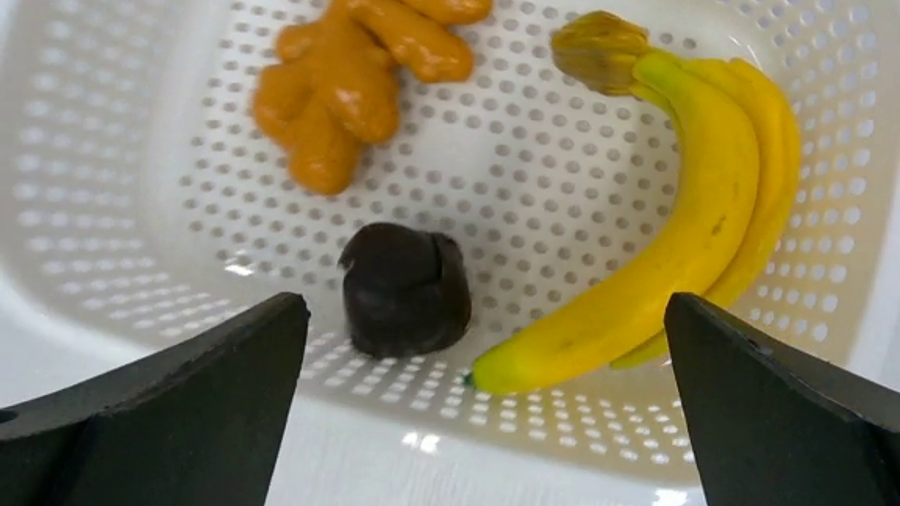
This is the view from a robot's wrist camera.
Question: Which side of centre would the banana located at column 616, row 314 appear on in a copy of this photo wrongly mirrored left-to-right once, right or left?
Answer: Left

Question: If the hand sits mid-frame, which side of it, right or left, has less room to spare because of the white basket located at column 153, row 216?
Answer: Left

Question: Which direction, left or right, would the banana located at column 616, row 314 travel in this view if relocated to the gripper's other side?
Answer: Left

